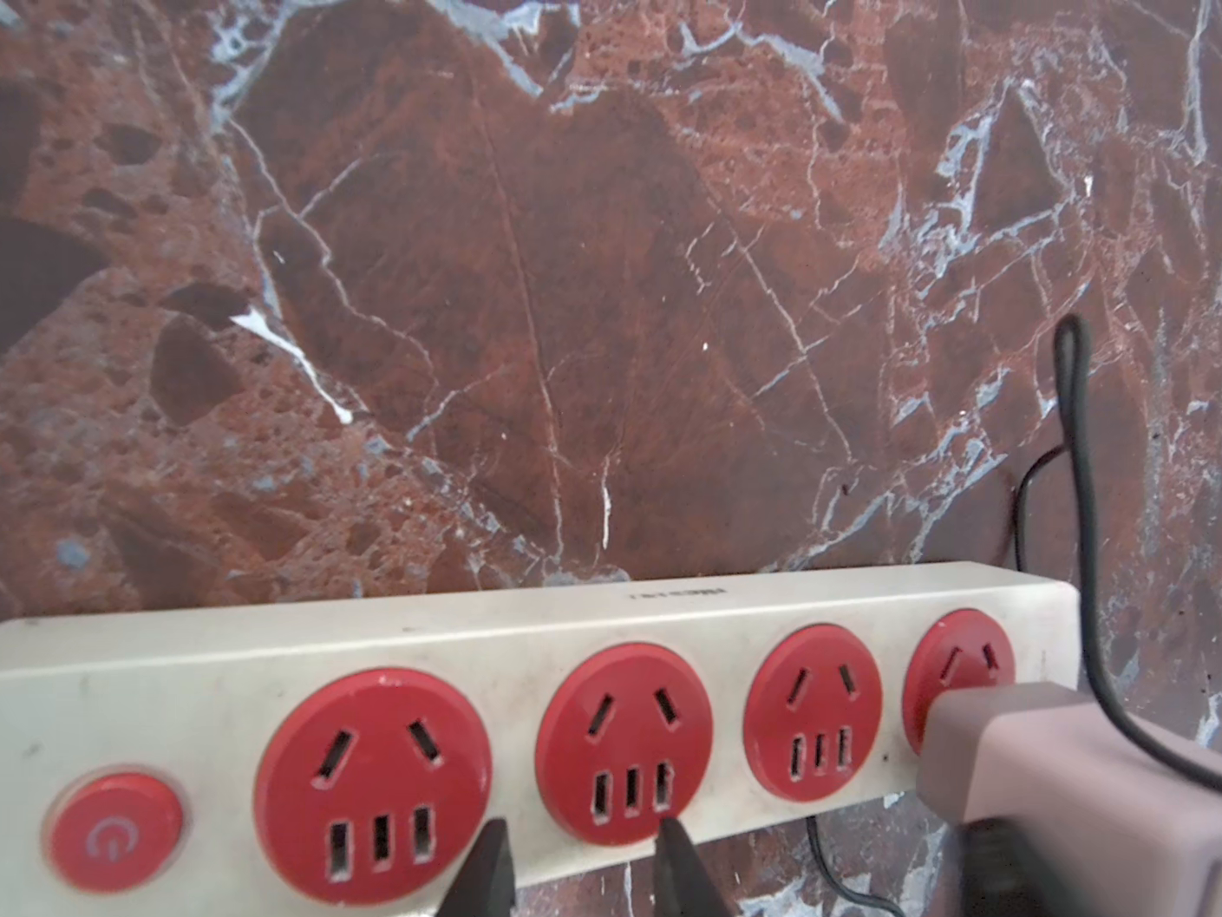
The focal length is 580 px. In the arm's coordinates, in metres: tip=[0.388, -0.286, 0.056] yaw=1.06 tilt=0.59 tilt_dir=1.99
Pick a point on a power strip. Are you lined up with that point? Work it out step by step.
Power strip: pixel (158, 699)
Going straight down, the gripper lands at: (555, 814)
Error right in the picture ≈ -0.060 m
Error up in the picture ≈ 0.026 m
Picture right, in the arm's axes = (cos(yaw), sin(yaw)) = (cos(1.06), sin(1.06)) = (0.489, 0.872)
Picture up, in the arm's axes = (-sin(yaw), cos(yaw)) = (-0.872, 0.489)
Move = error right × picture right + error up × picture up = -0.060 × (0.489, 0.872) + 0.026 × (-0.872, 0.489) = (-0.052, -0.040) m
New position = tip + move = (0.388, -0.286) + (-0.052, -0.040) = (0.336, -0.326) m
Length of the move = √((-0.052)² + (-0.040)²) = 0.066 m
Lined up (within 0.02 m)? 0.066 ≥ 0.02, so no
